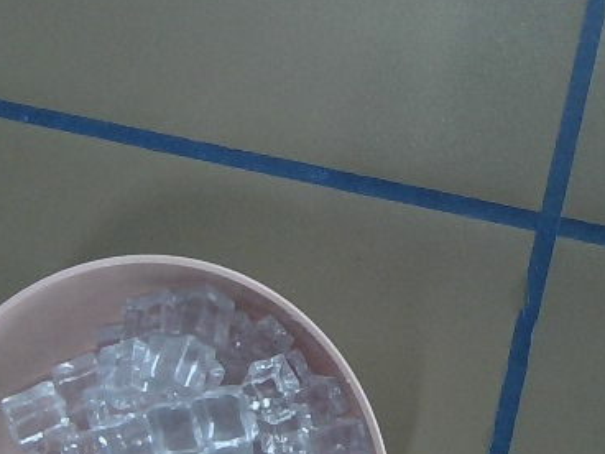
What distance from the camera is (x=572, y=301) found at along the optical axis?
1.218 feet

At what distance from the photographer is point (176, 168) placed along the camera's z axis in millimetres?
418

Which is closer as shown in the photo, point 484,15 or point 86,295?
point 86,295

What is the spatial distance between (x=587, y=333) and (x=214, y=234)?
19.9 cm

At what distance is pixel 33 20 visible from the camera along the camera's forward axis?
0.44 metres

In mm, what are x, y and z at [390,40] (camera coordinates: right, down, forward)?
(47, -99, 405)

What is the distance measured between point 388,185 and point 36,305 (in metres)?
0.18

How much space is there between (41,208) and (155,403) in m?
0.15

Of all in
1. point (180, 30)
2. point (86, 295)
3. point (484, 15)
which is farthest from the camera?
point (180, 30)

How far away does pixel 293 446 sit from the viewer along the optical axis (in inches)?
13.09

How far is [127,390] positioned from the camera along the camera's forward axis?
342 mm

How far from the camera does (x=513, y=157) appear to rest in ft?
1.26

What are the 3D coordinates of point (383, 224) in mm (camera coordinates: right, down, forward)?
(42, -1, 393)

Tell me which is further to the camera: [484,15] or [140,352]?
[484,15]

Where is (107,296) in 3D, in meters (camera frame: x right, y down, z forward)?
(-0.086, 0.031, 0.343)

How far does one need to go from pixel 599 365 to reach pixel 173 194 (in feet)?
0.78

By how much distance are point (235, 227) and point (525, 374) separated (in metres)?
0.17

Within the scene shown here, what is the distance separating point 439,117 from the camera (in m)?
0.40

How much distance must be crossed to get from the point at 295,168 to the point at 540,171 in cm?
12.7

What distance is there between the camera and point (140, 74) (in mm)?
428

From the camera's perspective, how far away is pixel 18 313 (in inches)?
12.83

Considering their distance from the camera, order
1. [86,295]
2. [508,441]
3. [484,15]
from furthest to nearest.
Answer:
[484,15]
[508,441]
[86,295]
